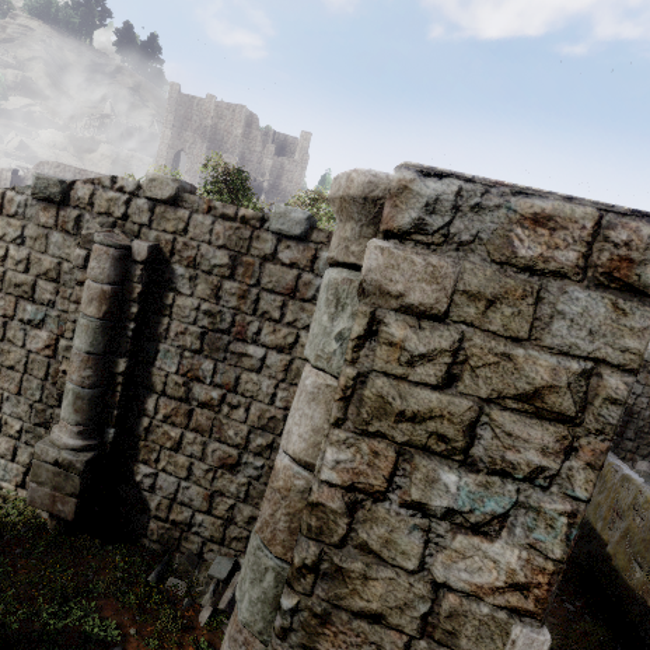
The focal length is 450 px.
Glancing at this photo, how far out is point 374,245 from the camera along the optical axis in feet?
7.21

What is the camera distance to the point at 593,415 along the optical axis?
2196 millimetres

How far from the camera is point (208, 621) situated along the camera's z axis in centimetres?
708

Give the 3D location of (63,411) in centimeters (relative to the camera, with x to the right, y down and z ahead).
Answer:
(-462, 152, 754)

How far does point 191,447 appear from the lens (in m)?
7.96

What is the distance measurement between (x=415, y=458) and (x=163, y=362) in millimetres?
6474

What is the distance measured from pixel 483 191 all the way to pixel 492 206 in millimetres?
81

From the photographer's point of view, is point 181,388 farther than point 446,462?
Yes

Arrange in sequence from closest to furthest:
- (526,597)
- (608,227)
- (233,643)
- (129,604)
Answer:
(608,227) → (526,597) → (233,643) → (129,604)

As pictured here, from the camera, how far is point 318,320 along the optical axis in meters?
2.77

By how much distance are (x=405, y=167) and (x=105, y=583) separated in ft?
26.5

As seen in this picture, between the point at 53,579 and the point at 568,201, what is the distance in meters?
8.34

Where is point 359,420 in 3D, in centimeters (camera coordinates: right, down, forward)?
(17, 49, 232)

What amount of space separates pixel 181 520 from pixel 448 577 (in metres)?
7.08

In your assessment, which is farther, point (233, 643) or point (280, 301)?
point (280, 301)

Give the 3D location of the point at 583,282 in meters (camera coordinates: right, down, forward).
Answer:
(1.16, -0.19, 2.14)

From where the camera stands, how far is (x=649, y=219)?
82.0 inches

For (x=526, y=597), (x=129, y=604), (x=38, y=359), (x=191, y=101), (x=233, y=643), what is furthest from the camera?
(x=191, y=101)

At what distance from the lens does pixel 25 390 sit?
8.25 metres

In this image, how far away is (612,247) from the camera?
2.11 meters

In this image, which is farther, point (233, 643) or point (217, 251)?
point (217, 251)

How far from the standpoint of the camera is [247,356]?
7.64 m

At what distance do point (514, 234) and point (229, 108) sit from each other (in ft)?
221
